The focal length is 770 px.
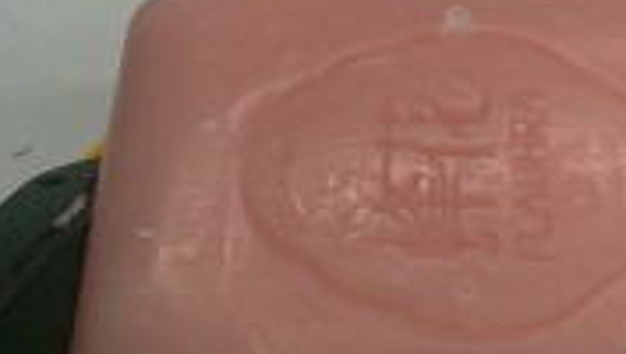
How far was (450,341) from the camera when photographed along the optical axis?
68mm

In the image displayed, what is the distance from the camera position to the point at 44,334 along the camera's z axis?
7.2 cm

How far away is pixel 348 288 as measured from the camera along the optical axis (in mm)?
71

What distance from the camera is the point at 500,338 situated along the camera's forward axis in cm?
6.8

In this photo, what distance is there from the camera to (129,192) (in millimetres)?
77

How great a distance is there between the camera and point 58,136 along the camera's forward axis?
192 mm
